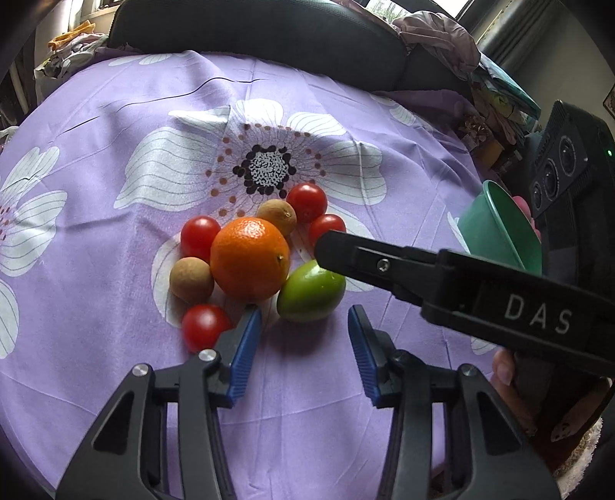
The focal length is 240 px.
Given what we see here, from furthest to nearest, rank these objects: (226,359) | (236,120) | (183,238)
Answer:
(236,120), (183,238), (226,359)

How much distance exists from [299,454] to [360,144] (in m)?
0.251

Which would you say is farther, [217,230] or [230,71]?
[230,71]

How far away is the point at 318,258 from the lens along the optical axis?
0.366 ft

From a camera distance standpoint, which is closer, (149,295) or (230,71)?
(149,295)

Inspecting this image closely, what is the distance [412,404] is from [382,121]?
0.410 metres

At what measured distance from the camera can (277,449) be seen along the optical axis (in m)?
0.084

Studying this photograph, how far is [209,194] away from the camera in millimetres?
151

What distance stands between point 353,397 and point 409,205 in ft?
0.588

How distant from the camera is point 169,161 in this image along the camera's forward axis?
0.442ft

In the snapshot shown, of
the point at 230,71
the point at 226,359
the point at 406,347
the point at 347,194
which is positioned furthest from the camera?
the point at 230,71

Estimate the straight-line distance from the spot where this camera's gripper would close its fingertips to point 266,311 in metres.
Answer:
0.025

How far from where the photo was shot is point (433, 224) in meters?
0.207

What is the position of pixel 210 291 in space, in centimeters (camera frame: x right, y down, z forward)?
(-5.2, 2.1, 11.6)

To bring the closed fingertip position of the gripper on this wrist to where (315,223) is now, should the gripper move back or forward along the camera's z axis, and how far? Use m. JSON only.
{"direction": "forward", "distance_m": 0.027}

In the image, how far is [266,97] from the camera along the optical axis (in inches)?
9.43

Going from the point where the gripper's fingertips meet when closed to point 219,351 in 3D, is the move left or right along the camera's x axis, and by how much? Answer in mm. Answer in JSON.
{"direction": "left", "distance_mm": 34}

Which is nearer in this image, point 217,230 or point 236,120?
point 217,230

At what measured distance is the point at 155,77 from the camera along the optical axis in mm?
211

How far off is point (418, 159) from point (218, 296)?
0.321 m

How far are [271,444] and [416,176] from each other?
0.272m

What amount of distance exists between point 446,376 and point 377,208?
0.165 metres

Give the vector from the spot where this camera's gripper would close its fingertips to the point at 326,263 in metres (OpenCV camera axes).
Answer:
(0.008, -0.029, -0.023)

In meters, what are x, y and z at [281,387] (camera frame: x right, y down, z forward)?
(-0.014, 0.072, 0.110)

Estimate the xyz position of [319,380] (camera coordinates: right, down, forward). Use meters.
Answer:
(0.006, 0.073, 0.119)

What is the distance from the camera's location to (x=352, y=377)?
12.6 centimetres

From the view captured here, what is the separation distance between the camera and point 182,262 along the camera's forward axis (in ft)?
0.355
